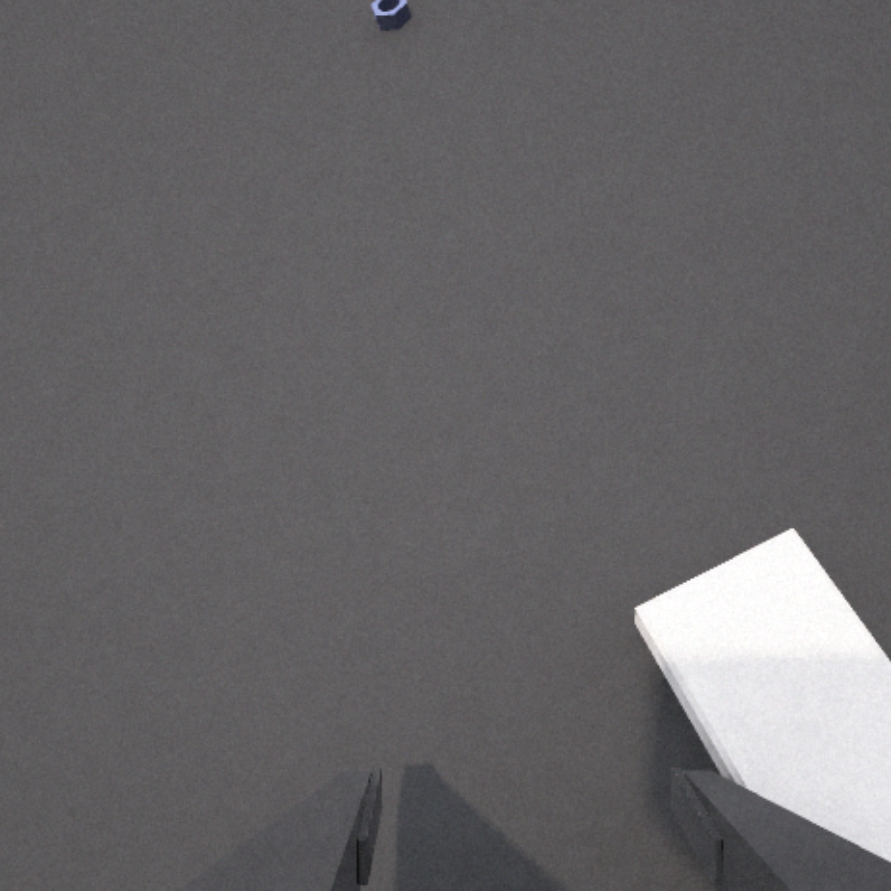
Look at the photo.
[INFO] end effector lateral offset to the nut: left: 0.030 meters
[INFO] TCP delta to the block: right: 0.043 meters, then up: 0.013 meters, then back: 0.005 meters
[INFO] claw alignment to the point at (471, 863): left: 0.008 meters, then down: 0.017 meters
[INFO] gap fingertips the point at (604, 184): 0.131 meters
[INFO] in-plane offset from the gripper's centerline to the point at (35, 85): left: 0.150 meters, then up: 0.165 meters
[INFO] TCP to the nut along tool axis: 0.110 meters
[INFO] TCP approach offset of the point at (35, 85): 0.134 meters
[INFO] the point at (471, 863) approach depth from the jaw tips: 0.009 meters
